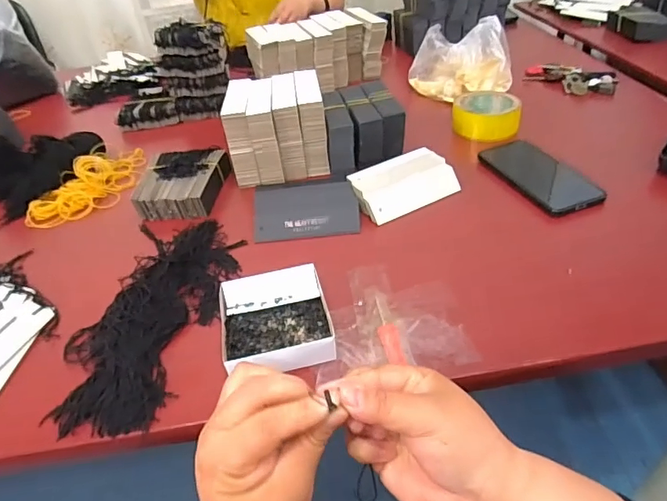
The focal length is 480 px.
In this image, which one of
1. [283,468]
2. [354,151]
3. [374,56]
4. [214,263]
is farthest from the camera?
[374,56]

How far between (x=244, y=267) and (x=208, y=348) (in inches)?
4.42

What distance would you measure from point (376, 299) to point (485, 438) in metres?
0.212

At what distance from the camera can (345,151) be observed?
2.159 feet

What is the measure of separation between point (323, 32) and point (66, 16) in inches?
50.83

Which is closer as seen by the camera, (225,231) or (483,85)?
(225,231)

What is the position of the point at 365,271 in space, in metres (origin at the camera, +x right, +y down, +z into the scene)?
(0.035, 0.022, 0.516)

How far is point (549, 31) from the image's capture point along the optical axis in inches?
43.16

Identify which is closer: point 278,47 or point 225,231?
point 225,231

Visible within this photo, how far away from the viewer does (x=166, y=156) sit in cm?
70.3

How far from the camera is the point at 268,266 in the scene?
548 mm

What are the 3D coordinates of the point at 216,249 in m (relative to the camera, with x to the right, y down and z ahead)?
(-0.138, -0.001, 0.569)

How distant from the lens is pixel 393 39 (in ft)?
3.658

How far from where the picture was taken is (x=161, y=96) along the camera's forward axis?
0.885 metres

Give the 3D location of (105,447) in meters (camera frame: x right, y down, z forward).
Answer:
(-0.186, 0.160, 0.394)

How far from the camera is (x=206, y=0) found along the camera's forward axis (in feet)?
4.342

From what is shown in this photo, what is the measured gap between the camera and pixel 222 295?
484mm

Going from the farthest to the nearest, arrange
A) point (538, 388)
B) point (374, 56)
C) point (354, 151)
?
point (538, 388), point (374, 56), point (354, 151)

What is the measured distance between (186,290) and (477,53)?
59.0cm

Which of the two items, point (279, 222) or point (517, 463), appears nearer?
point (517, 463)

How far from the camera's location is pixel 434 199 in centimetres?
60.5

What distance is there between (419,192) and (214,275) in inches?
10.53

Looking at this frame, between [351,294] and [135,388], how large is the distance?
21.5 cm
